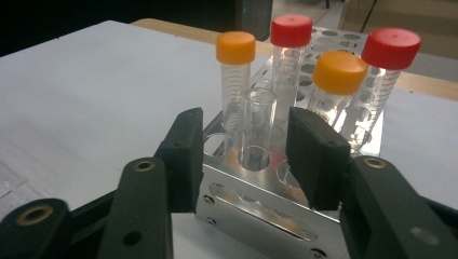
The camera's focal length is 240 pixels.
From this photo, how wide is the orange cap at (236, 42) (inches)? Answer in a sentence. The real width of the orange cap at (236, 42) is roughly 0.8 in.
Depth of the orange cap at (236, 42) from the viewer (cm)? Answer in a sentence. Measured from the camera, the orange cap at (236, 42) is 11.7 cm away.
